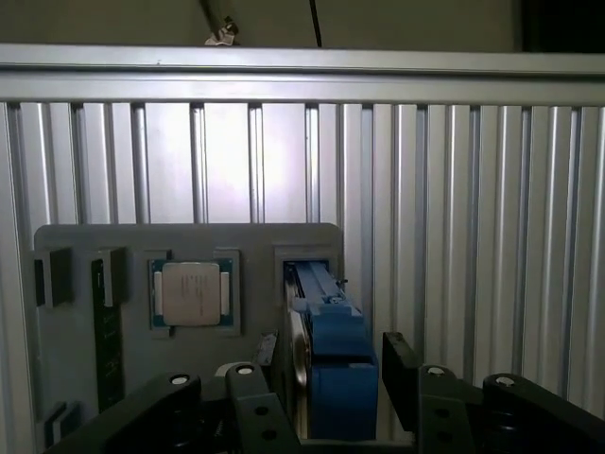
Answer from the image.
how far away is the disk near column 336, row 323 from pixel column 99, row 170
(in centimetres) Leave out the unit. 20.3
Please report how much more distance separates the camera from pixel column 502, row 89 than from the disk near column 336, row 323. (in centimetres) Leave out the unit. 13.8
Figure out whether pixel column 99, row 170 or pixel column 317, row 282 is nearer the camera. pixel column 317, row 282
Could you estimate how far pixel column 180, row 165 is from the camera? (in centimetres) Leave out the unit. 25.3
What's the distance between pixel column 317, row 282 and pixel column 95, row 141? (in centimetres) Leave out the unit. 17.9
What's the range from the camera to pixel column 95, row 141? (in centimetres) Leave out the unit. 24.7
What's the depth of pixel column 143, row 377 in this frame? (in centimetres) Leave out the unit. 25.6
